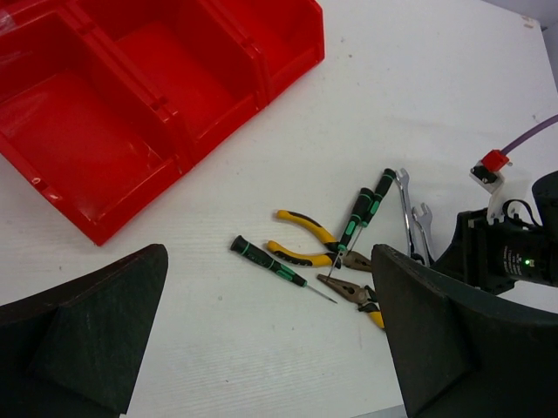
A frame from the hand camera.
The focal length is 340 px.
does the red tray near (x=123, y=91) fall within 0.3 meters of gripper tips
Yes.

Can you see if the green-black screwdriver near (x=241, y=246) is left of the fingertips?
Yes.

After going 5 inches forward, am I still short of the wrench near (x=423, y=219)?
Yes.

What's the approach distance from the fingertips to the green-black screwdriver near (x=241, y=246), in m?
0.125 meters.

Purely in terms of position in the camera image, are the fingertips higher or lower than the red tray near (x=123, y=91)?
Lower.

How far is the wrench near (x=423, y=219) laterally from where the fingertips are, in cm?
21.3 centimeters to the right.

